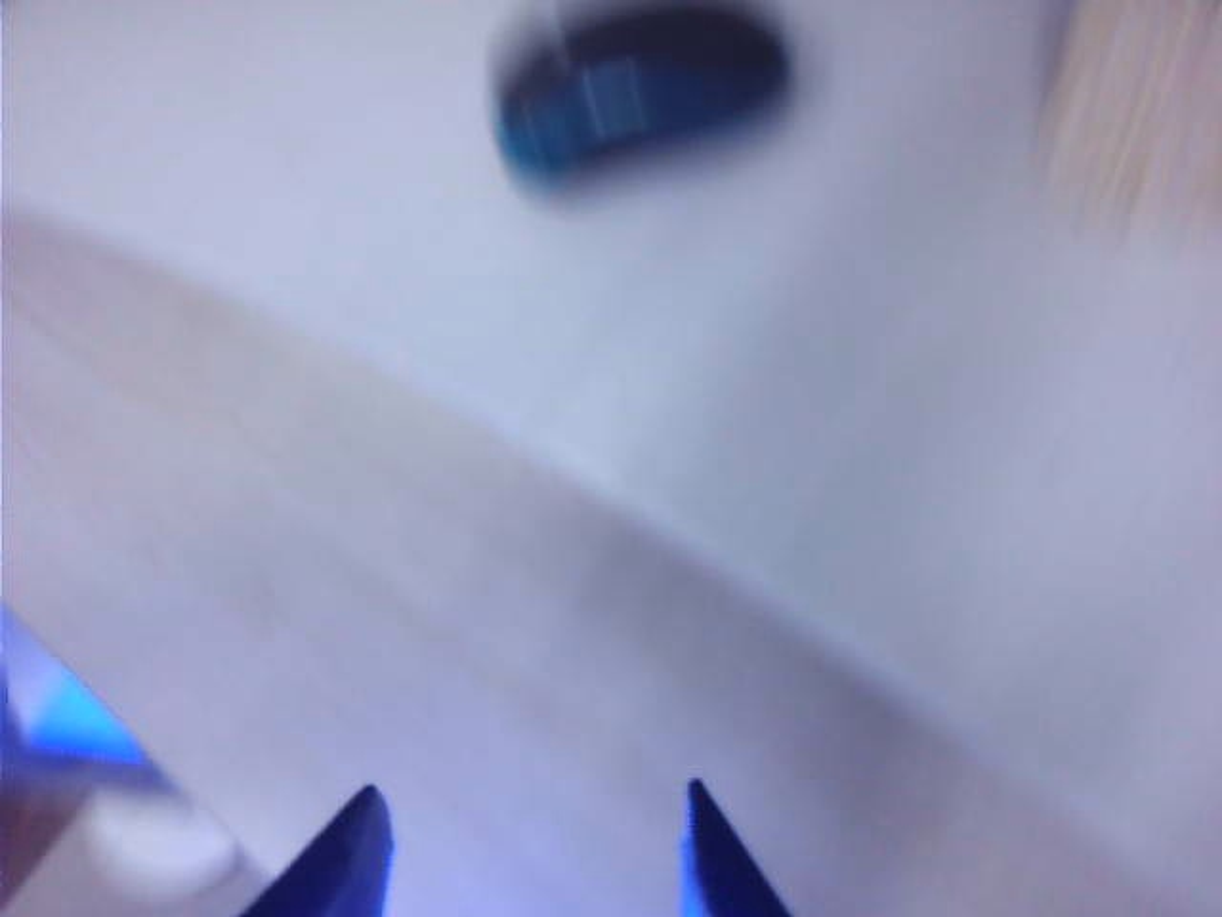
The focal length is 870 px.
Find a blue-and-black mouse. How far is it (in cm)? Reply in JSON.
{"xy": [642, 86], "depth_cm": 25.3}
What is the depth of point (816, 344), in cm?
23.2
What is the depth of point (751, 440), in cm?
22.7
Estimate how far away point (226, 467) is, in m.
0.355
